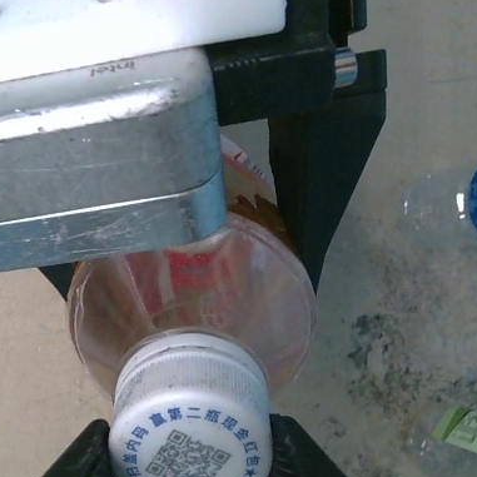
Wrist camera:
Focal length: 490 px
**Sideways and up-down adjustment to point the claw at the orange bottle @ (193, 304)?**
1 mm right and 12 mm up, roughly.

